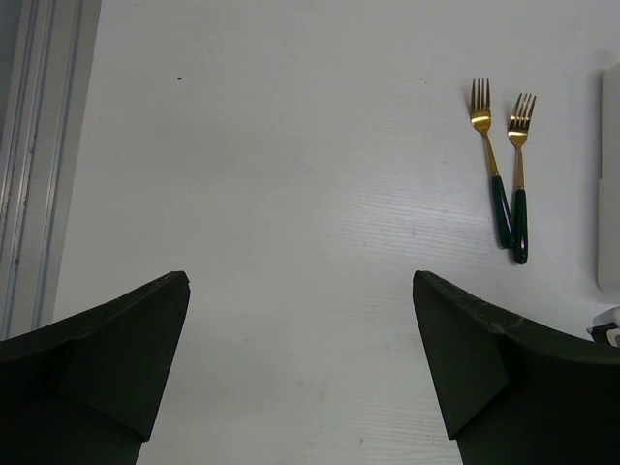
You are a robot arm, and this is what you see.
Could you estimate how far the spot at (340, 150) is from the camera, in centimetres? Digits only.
41.7
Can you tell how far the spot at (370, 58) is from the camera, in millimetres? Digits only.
428
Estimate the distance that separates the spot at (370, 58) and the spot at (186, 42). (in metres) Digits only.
0.206
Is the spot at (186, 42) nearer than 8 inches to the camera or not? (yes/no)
No
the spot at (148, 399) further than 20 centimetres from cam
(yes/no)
No
